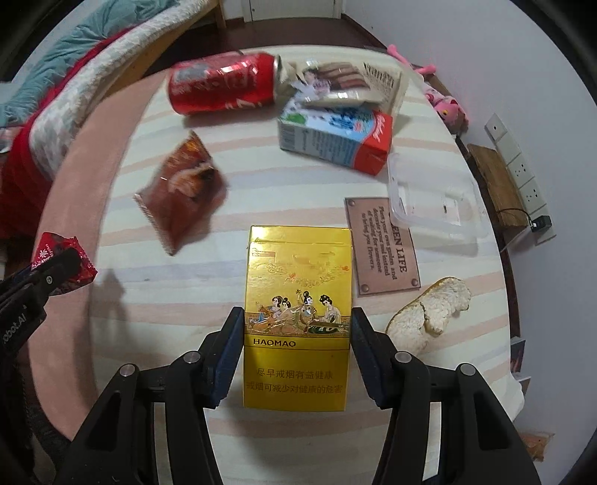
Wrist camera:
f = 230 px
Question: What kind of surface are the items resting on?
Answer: They are resting on a table covered with a pale striped cloth.

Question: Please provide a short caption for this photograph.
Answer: A robotic gripper is positioned around a yellow box amid assorted food items and packages.

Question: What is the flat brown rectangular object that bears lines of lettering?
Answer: It appears to be a small plaque or sign with printed text.

Question: Straight-line distance, the spot at (420, 99) to the striped cloth @ (298, 186)?
Answer: Approx. 23.0 cm

Question: Please determine how far apart the spot at (289, 99) and the spot at (330, 378) are.
Answer: Approx. 26.1 cm

Question: Which is nearer to us in this shot, the spot at (330, 378) or the spot at (269, 71)?
Answer: The spot at (330, 378)

Question: Depth to the striped cloth @ (298, 186), please.
Answer: Approx. 18.1 cm

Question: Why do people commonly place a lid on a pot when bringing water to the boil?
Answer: A lid traps heat and steam, which helps the water boil more quickly.

